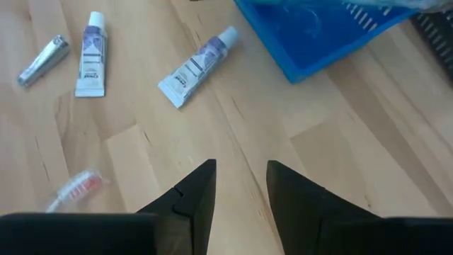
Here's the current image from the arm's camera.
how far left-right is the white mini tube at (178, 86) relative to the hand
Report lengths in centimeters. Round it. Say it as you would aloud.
six centimetres to the left

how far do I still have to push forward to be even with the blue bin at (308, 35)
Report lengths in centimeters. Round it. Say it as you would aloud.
sixteen centimetres

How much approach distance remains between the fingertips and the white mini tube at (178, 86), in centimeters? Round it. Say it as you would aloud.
fifteen centimetres

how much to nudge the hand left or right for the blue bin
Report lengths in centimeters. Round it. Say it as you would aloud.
eight centimetres to the right

